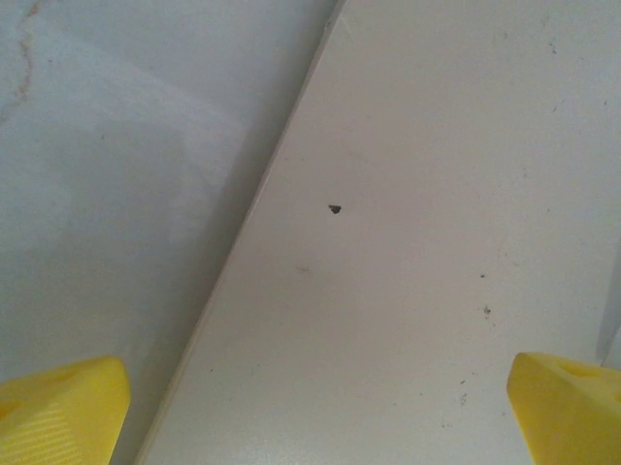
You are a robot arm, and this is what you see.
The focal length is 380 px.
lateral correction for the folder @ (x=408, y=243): right
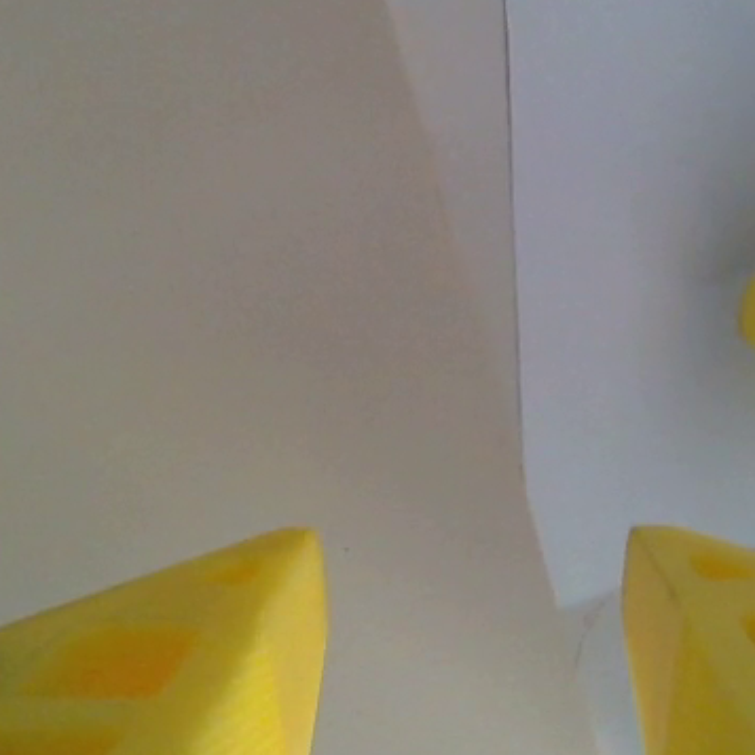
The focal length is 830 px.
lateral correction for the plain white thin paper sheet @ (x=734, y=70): right
